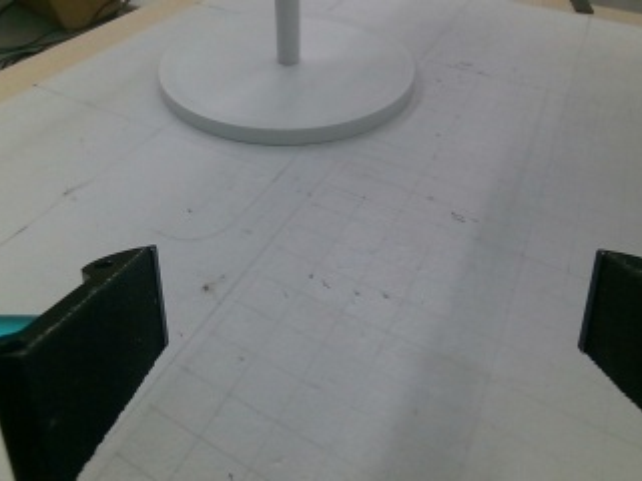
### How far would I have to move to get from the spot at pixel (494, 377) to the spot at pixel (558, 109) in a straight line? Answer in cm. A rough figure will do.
Roughly 25 cm

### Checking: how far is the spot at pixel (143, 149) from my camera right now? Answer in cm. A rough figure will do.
Roughly 30 cm

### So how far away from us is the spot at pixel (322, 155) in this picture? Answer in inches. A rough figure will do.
Roughly 12 in

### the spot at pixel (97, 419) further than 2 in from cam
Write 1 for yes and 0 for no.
1

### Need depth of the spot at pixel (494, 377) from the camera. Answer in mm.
Roughly 189 mm

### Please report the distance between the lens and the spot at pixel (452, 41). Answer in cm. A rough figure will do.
Roughly 42 cm

